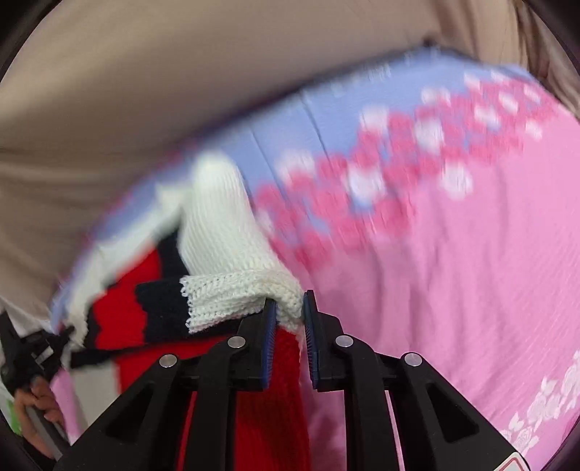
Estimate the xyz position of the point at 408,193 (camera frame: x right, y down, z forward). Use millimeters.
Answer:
(79, -30, 130)

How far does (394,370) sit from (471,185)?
0.130 m

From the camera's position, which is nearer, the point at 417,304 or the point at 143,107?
the point at 417,304

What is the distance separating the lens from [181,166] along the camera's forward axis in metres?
0.286

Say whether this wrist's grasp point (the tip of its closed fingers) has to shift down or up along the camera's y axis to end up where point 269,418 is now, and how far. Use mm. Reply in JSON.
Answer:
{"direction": "down", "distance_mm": 67}

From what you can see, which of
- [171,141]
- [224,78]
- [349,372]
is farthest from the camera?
[171,141]

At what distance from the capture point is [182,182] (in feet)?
0.843

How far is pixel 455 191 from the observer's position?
0.381ft

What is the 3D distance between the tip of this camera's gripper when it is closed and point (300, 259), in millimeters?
30

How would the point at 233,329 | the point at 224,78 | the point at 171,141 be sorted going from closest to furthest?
the point at 233,329, the point at 224,78, the point at 171,141

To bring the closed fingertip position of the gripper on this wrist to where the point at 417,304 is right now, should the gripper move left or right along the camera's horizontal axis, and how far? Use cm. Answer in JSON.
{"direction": "right", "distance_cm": 6.8}

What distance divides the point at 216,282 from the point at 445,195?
0.500ft

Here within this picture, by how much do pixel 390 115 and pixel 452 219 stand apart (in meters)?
0.113

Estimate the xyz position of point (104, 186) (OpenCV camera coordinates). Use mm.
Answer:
(-410, -119, 369)

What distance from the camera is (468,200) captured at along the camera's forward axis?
0.110 m

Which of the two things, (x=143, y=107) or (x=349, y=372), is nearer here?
(x=349, y=372)

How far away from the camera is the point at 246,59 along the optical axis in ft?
0.724

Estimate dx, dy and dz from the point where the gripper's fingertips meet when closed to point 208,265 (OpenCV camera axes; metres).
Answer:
(-0.058, -0.018, 0.025)

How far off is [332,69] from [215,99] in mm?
177

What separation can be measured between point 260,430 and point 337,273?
0.109 m

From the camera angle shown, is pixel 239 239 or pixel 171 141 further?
pixel 171 141

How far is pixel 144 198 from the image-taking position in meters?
0.297

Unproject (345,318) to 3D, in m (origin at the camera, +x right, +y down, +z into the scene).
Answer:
(0.032, 0.044, 0.117)

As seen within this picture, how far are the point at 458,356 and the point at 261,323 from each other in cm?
10.4

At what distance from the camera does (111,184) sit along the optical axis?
37.1cm

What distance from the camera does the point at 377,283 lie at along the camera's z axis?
117 millimetres

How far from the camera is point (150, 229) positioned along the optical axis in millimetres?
246
